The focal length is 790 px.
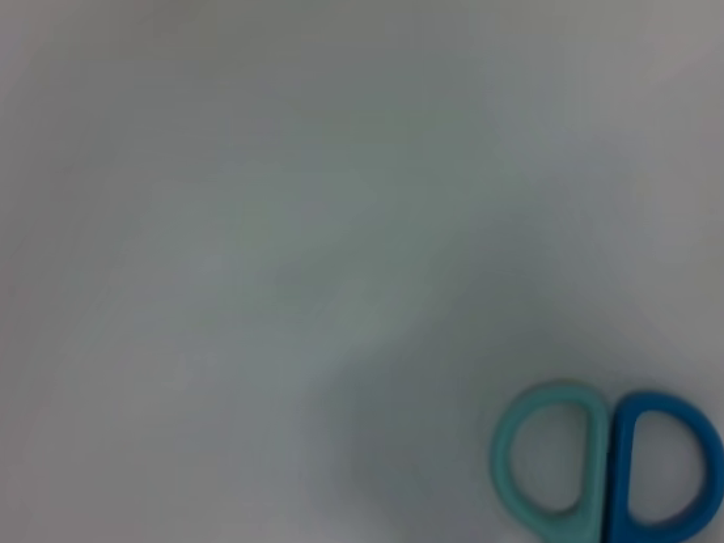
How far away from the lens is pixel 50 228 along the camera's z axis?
0.653ft

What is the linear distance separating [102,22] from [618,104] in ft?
0.417

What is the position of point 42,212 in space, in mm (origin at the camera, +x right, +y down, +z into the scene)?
(-78, -14, 199)

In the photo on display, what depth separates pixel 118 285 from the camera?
0.645 ft

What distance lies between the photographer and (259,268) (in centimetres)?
19.3

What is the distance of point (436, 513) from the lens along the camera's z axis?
0.186 m

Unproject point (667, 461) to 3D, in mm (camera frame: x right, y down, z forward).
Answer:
(70, 44, 181)

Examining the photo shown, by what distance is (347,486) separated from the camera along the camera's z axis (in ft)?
0.618

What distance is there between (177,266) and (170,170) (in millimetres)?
24

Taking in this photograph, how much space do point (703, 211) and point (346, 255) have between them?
0.084 metres

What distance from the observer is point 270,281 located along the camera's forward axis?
193mm

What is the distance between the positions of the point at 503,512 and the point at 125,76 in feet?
0.456

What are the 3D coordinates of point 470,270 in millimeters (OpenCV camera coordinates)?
(26, 0, 187)

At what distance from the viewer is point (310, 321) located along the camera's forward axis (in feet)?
0.627

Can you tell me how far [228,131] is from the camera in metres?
0.195

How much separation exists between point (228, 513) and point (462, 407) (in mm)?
61

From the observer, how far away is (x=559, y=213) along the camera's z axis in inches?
7.31

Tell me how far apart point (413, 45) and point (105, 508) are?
0.134 m
